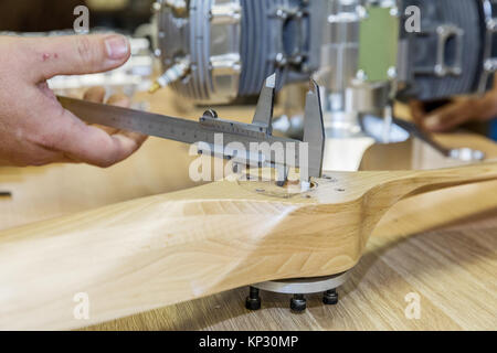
> How far does the camera sit from the spot at (x=338, y=266)? A rough figure will do.
0.58 m
> How far does the camera sit from the vernier caliper? A rough figure will do.
0.64 m
> How far does the camera sit from the spot at (x=356, y=295)? A rough figure will do.
0.62 m
> How far does the camera sit from the spot at (x=382, y=2)? A rough figure will do.
0.84 m
